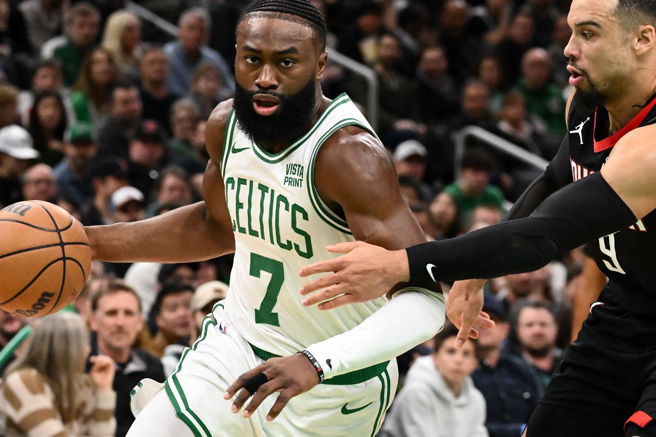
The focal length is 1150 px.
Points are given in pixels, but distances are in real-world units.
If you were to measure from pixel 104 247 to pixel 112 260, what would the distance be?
8cm

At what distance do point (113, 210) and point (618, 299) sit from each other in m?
5.46

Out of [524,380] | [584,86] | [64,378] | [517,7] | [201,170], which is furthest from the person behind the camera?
[517,7]

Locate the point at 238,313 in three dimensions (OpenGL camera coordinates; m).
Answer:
(-0.33, -0.35, -4.20)

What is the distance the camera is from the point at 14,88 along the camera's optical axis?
9718mm

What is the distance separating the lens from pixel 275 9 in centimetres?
407

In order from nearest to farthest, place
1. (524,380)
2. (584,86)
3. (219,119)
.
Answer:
(584,86)
(219,119)
(524,380)

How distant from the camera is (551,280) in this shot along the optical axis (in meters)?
9.87

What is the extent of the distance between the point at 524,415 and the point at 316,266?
4.43m

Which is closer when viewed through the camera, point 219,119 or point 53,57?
point 219,119

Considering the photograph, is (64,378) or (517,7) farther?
(517,7)

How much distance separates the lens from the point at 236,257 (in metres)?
4.32

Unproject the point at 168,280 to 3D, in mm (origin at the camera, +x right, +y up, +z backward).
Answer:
(-1130, -437, -8147)

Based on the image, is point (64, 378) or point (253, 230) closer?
point (253, 230)

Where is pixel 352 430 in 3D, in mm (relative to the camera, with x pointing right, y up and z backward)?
(88, -755, -4079)

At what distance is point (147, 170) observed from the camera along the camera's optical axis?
31.8ft

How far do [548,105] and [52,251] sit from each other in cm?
926

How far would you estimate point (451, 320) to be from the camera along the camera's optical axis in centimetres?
430

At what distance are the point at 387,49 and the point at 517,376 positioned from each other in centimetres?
535

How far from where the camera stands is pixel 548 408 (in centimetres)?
403

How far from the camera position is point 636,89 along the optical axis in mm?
3716

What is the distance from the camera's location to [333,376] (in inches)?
139

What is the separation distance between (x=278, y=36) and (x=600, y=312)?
1.49 meters
